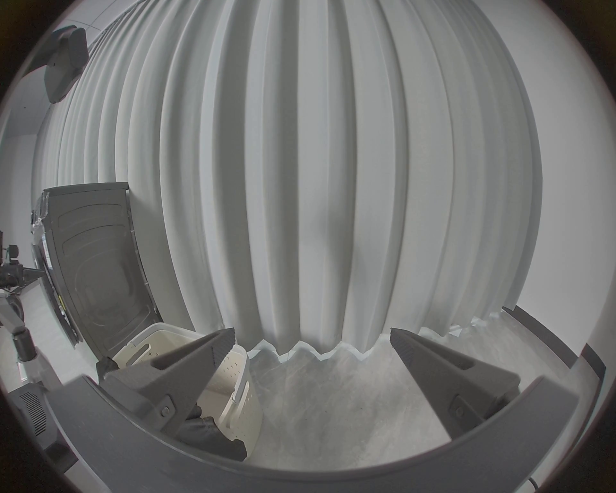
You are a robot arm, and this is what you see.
In camera coordinates, the point at (309, 338) has a depth of seventy-two centimetres.
The point at (207, 247) and the point at (201, 111) sit about fifty-six centimetres from each other.
The distance of the point at (389, 203) from the point at (295, 335) is about sixty-nine centimetres.
